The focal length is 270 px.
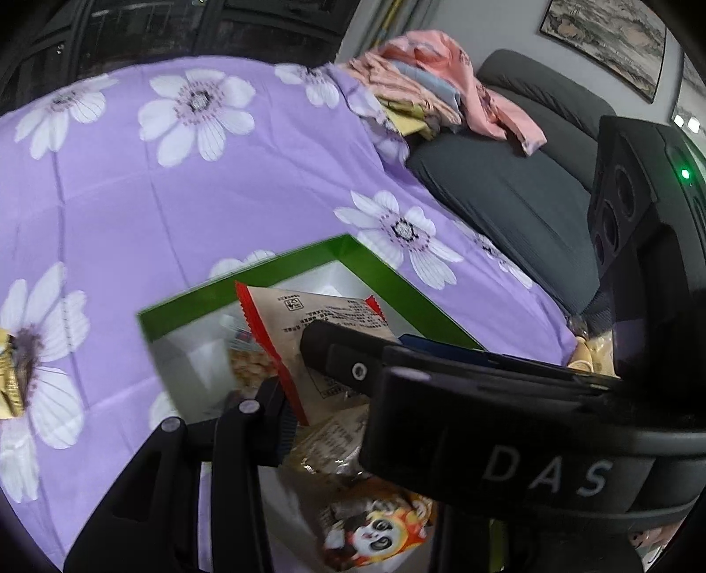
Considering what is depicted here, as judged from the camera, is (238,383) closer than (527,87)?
Yes

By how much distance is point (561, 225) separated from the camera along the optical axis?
0.539 meters

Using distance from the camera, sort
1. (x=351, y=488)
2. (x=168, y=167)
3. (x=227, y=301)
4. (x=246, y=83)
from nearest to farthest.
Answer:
(x=351, y=488) → (x=227, y=301) → (x=168, y=167) → (x=246, y=83)

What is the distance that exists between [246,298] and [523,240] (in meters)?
0.685

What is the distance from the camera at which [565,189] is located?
0.545m

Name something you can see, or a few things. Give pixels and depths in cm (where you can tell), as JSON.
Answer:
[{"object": "grey sofa", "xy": [508, 194], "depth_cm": 59.5}, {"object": "panda-printed packet", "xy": [375, 529]}, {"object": "purple flowered cloth", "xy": [199, 185], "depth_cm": 34.6}, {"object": "box", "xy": [388, 269], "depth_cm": 24.1}]

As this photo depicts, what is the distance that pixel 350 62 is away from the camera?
0.572m

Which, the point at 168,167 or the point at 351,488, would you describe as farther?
the point at 168,167

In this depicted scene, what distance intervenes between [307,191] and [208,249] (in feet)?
0.708

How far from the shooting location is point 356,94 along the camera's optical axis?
526 mm

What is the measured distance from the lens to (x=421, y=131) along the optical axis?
2.218 ft

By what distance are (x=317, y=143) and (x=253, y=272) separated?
16.58 inches

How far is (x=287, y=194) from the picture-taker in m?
0.409

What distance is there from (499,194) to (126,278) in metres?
0.774

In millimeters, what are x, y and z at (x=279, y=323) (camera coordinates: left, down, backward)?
(29, 14, -103)

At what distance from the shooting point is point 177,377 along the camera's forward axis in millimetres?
173

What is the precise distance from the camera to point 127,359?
0.164 meters

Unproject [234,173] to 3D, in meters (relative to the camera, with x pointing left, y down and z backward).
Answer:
(0.199, -0.193, -0.391)
